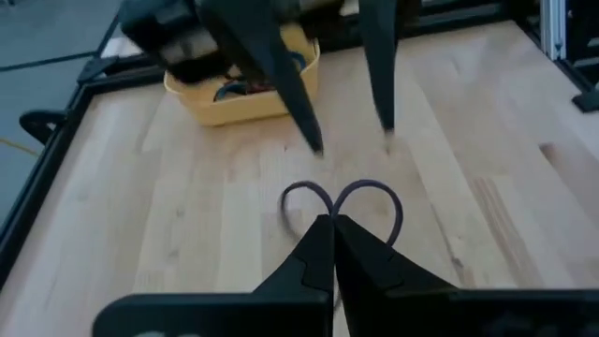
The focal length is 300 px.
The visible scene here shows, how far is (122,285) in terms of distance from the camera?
32.0cm

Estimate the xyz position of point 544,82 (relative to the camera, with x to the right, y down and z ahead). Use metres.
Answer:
(0.322, -0.118, 0.398)

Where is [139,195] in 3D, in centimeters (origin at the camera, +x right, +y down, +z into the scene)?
(-20.8, 3.0, 38.7)

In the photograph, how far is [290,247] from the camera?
31.9 cm

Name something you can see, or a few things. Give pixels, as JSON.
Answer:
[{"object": "dark rubber band", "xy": [383, 195]}]

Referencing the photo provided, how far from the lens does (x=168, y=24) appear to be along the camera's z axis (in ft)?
0.510

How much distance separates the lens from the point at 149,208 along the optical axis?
373 millimetres

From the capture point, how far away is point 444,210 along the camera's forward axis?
318 mm

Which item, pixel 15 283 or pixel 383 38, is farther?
pixel 15 283

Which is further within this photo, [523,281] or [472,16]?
[472,16]

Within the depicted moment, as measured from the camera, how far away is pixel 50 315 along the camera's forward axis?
312mm

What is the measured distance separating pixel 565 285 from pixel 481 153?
150mm

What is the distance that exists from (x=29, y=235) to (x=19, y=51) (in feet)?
10.350

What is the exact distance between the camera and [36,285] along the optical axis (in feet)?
1.094

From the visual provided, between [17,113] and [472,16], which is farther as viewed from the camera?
[17,113]

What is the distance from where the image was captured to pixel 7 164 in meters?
1.694

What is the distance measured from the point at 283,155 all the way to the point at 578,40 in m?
0.545
